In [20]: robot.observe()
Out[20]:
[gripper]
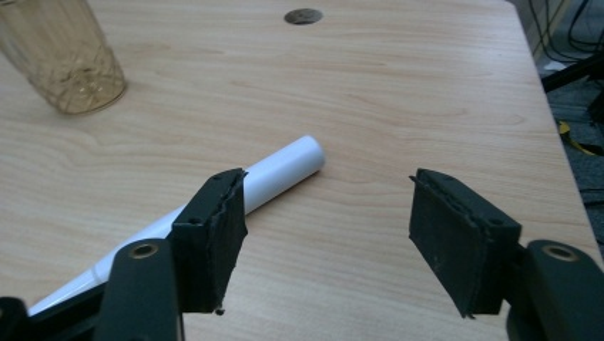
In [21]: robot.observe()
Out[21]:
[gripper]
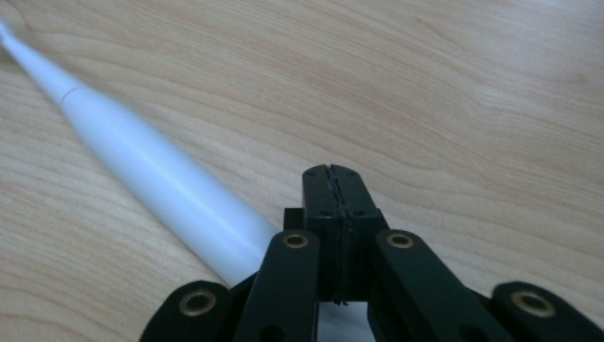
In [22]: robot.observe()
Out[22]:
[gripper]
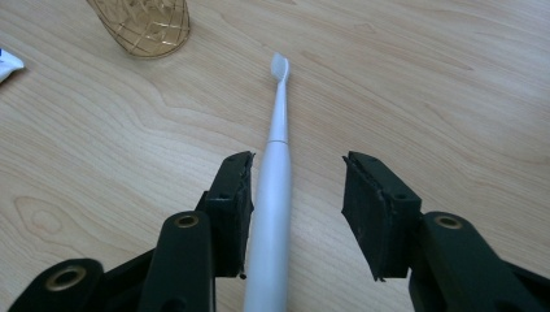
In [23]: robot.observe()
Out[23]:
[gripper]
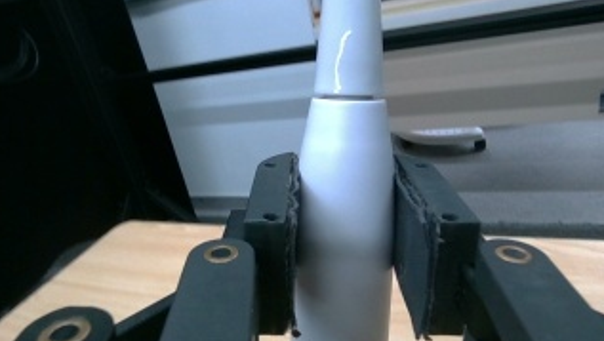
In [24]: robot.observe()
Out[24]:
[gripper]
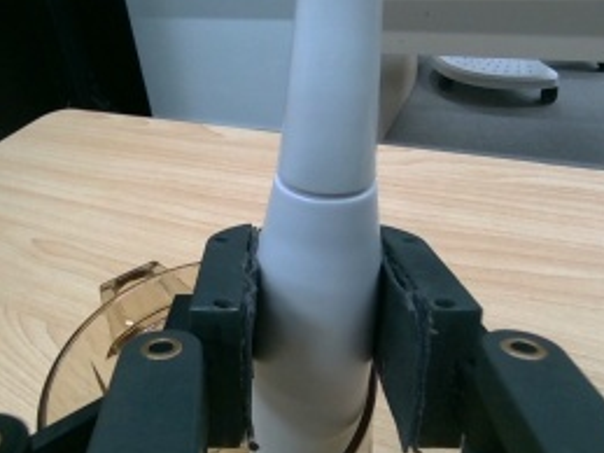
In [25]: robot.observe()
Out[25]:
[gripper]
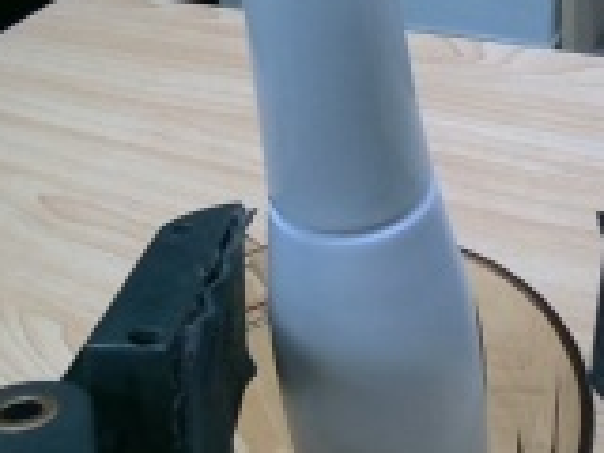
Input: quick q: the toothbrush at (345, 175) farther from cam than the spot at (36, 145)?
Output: No
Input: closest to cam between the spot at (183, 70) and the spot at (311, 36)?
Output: The spot at (311, 36) is closest.
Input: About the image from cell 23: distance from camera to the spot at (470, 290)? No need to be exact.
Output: I'd say 73 millimetres.
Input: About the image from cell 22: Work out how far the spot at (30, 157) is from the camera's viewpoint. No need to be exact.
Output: 216 millimetres or so.
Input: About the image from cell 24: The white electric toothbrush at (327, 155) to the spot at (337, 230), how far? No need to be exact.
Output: 13 millimetres or so.
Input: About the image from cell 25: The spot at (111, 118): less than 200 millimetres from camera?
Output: No
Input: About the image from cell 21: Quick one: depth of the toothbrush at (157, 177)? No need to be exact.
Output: About 120 millimetres from the camera.
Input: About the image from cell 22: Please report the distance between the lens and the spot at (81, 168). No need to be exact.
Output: It's 213 millimetres away.
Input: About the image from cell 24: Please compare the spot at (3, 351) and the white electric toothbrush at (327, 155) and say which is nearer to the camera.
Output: The white electric toothbrush at (327, 155) is closer.
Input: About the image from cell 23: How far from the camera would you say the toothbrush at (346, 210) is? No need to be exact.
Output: The depth is 92 millimetres.
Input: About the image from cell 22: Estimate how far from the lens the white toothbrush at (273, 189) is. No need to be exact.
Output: Close to 190 millimetres.
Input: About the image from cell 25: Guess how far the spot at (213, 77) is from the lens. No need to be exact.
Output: Roughly 424 millimetres.
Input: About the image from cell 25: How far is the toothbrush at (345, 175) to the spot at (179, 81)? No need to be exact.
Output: About 369 millimetres apart.
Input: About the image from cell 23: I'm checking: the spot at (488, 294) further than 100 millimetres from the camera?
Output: No
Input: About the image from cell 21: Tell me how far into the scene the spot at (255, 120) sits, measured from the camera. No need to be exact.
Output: It's roughly 148 millimetres from the lens.
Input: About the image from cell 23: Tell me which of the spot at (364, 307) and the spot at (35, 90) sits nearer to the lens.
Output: The spot at (364, 307).
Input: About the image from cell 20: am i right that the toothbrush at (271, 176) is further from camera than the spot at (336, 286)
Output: Yes
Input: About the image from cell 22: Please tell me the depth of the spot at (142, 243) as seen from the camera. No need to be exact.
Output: 191 millimetres, roughly.
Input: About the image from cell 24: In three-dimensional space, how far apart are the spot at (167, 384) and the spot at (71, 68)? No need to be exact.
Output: Looks like 1456 millimetres.
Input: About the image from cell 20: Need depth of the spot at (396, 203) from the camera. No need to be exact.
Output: Roughly 199 millimetres from the viewpoint.
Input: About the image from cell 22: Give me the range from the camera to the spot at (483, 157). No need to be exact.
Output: About 214 millimetres from the camera.
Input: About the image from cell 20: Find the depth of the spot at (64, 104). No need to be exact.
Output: About 277 millimetres from the camera.
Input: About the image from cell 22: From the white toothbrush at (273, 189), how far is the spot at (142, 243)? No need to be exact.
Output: Around 97 millimetres, point to point.
